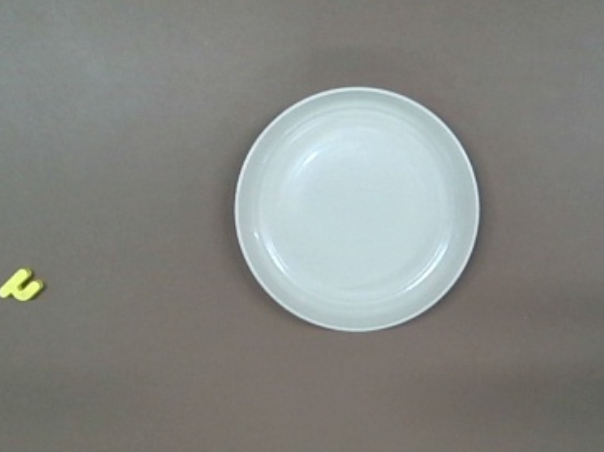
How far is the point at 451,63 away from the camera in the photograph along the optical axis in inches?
20.49

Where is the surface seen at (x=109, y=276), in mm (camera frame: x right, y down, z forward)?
(-167, 45, 567)

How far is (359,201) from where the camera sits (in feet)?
1.760

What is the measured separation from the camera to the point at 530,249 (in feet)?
1.745

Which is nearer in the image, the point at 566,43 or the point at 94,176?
the point at 566,43

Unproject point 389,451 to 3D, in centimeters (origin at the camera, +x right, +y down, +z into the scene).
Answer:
(8.0, 20.6, 56.4)

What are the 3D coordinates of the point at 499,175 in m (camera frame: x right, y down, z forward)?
(0.166, -0.042, 0.527)

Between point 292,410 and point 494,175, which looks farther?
point 292,410

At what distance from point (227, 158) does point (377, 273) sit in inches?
6.28

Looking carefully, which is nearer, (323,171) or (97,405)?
(323,171)

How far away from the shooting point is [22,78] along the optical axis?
552mm

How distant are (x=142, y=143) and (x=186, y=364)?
196mm

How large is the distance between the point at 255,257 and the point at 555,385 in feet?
0.943

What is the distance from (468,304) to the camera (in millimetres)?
542

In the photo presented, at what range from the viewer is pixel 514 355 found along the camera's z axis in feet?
1.784

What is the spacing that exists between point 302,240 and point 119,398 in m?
0.223

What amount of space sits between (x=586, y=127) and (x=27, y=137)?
468mm

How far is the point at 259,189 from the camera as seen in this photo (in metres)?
0.534

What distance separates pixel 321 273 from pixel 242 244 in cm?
7.2

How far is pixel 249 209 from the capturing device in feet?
1.749

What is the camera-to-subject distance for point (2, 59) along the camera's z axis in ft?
1.808
